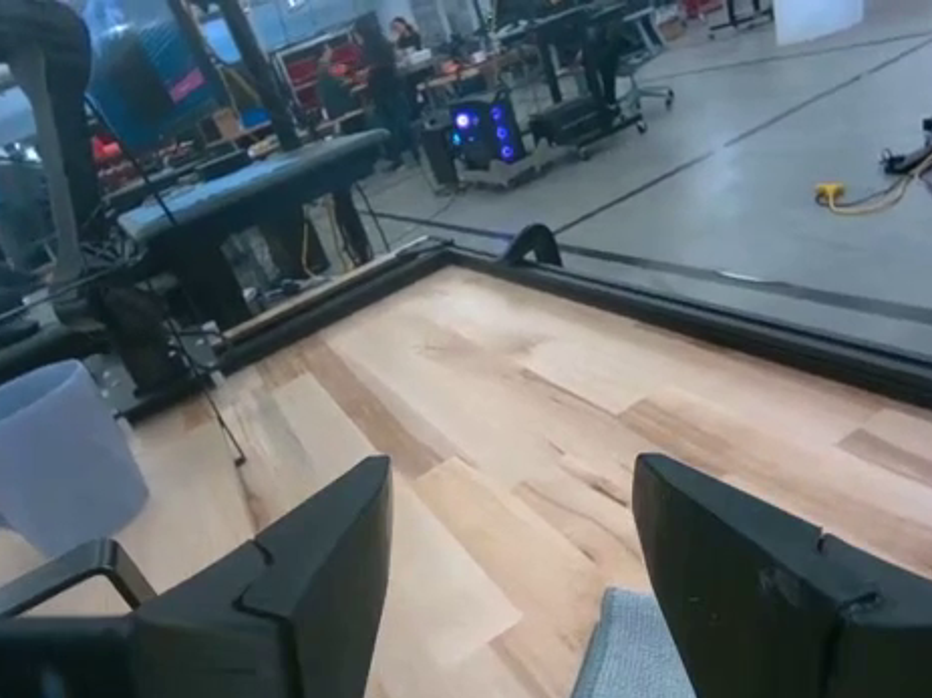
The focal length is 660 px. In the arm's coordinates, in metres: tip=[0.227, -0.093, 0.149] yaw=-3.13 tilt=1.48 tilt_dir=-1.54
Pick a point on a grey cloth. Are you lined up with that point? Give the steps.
Grey cloth: pixel (635, 690)
Where the gripper would land, going straight down: below the picture
Gap right in the picture: about 0.014 m
Gap up in the picture: about 0.071 m
Picture right, in the arm's axes = (cos(yaw), sin(yaw)) = (cos(-3.13), sin(-3.13)) = (-1.000, -0.012)
Picture up, in the arm's axes = (-sin(yaw), cos(yaw)) = (0.012, -1.000)
Move = gap right * picture right + gap up * picture up = 0.014 * (-1.000, -0.012) + 0.071 * (0.012, -1.000) = (-0.013, -0.071) m
Goal = tip + move = (0.227, -0.093) + (-0.013, -0.071) = (0.214, -0.164) m
Length of the move = sqrt((-0.013)^2 + (-0.071)^2) = 0.072 m
Lined up (within 0.02 m)? 0.072 >= 0.02, so no
